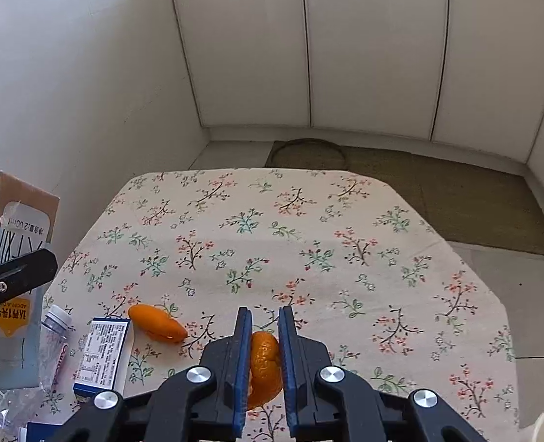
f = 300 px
**Question:** Tell me which of pixel [366, 206] and pixel [374, 76] is more distant from the lens.
**Answer:** Pixel [374, 76]

**Question:** Give me the range from the camera to pixel [496, 391]. Round it. Spell it out.
**Answer:** Twenty centimetres

**Question:** Could you estimate how much farther pixel [283, 128] is from the camera than pixel [265, 37]? Round it. Spell it out.
**Answer:** Twenty-four centimetres

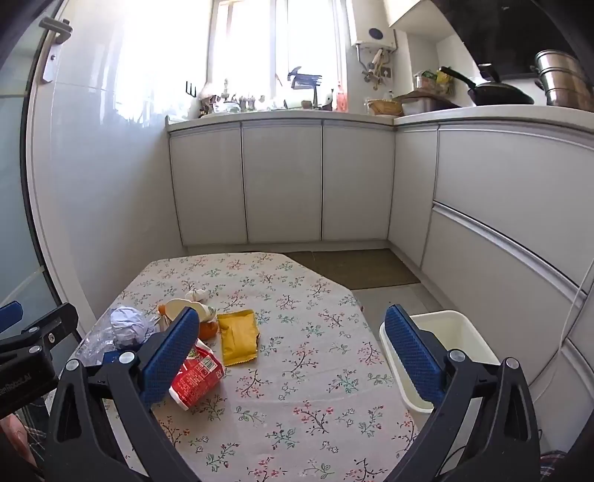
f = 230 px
**Question:** Tell me which of pixel [488, 244] and pixel [251, 401] is more distant from the lens.
**Answer:** Pixel [488, 244]

**Question:** Give me the range from the camera to pixel [147, 365]. Round it. Spell it out.
**Answer:** Six centimetres

**Question:** Could you estimate how much farther pixel [436, 302] is from the camera than pixel [171, 356]? Round it. Spell it out.
**Answer:** Seventy-six centimetres

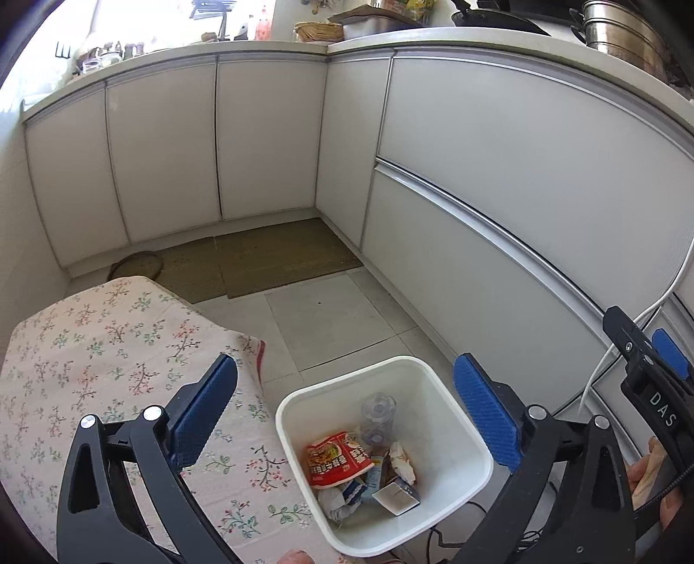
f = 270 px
**Question:** Tell me which of pixel [487, 463] and pixel [364, 227] is more distant from the lens.
**Answer:** Pixel [364, 227]

**Question:** Give me the range from the camera to pixel [498, 242]. Round it. Spell it out.
**Answer:** Forty-three centimetres

**Question:** Could you estimate how much farther pixel [224, 153] is from the camera than pixel [524, 202]? Round it. Spell it out.
**Answer:** Forty-three centimetres

